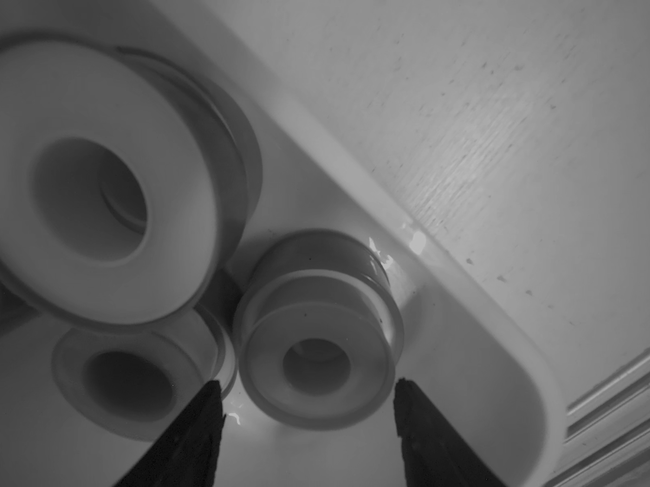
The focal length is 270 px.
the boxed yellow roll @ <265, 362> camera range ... 0.101 m.
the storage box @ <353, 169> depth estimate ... 0.051 m.
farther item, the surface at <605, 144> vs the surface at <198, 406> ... The surface at <605, 144>.
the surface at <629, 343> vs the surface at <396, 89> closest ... The surface at <396, 89>.
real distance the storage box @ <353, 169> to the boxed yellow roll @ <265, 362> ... 0.079 m.
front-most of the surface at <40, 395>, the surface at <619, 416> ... The surface at <40, 395>.
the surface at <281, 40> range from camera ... 0.100 m.
